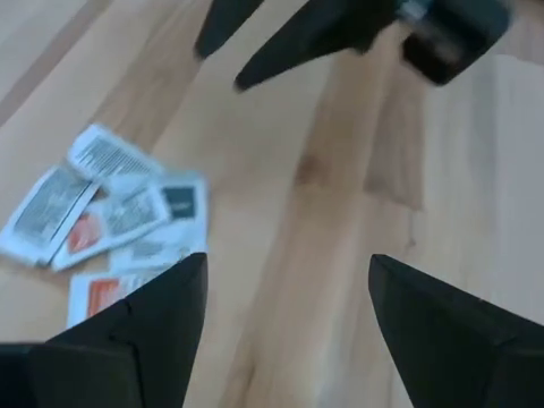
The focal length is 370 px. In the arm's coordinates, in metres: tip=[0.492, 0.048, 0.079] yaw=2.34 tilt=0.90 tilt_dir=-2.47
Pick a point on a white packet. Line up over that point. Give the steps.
White packet: at (41, 222)
Where the gripper would land: (254, 329)
Error right in the picture ~ -0.113 m
Error up in the picture ~ 0.049 m
Picture right, in the arm's axes = (cos(yaw), sin(yaw)) = (cos(2.34), sin(2.34)) = (-0.696, 0.718)
Picture up, in the arm's axes = (-sin(yaw), cos(yaw)) = (-0.718, -0.696)
Move = error right * picture right + error up * picture up = -0.113 * (-0.696, 0.718) + 0.049 * (-0.718, -0.696) = (0.043, -0.115) m
New position = tip + move = (0.492, 0.048) + (0.043, -0.115) = (0.535, -0.067) m
Distance to move = sqrt(0.043**2 + (-0.115)**2) = 0.123 m
Lined up before the move (within 0.02 m)? 0.123 >= 0.02, so no
